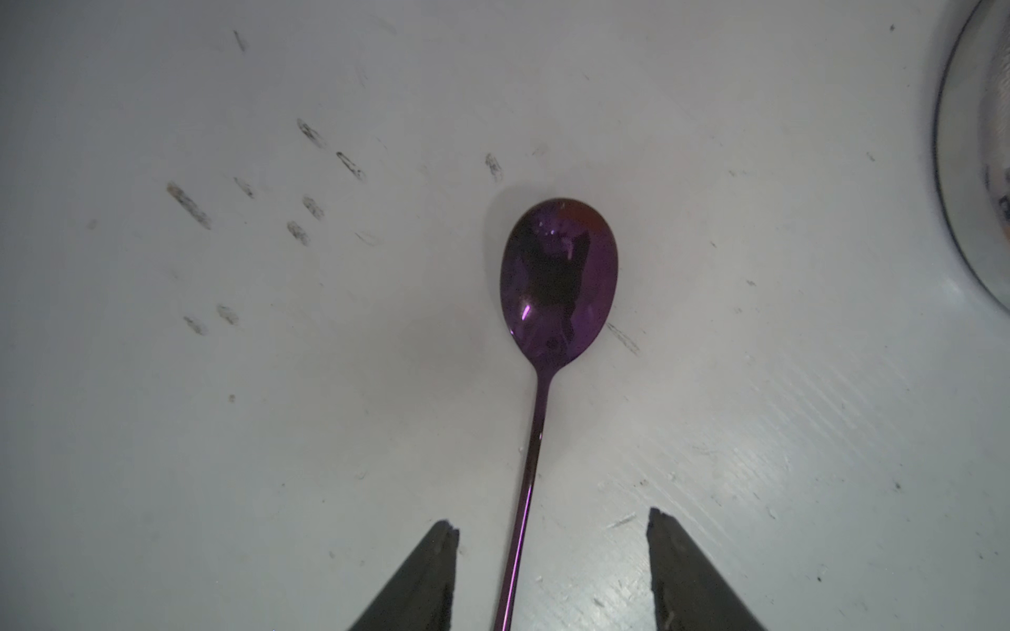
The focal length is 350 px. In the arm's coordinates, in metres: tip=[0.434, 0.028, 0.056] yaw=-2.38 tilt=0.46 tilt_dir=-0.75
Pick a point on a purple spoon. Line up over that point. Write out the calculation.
Purple spoon: at (559, 261)
Going straight down, the gripper lands at: (538, 467)
Error right in the picture ≈ 0.006 m
Error up in the picture ≈ 0.072 m
Picture right, in the arm's axes = (cos(yaw), sin(yaw)) = (cos(-2.38), sin(-2.38)) = (-0.724, -0.690)
Picture up, in the arm's axes = (-sin(yaw), cos(yaw)) = (0.690, -0.724)
Move = error right · picture right + error up · picture up = 0.006 · (-0.724, -0.690) + 0.072 · (0.690, -0.724) = (0.045, -0.056) m
Target = tip + move = (0.434, 0.028) + (0.045, -0.056) = (0.479, -0.028) m
Distance to move = √(0.045² + (-0.056)²) = 0.072 m
Lined up before the move (within 0.02 m)? 0.072 ≥ 0.02, so no
